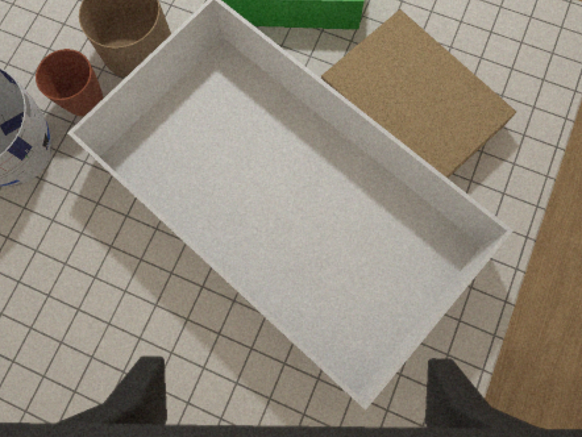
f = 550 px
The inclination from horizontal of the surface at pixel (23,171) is 80°.
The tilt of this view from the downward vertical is 14°.
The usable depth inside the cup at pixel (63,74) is 4.4 centimetres.
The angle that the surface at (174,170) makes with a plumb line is 90°.
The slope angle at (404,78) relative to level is 0°.
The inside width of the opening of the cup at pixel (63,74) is 4.6 centimetres.
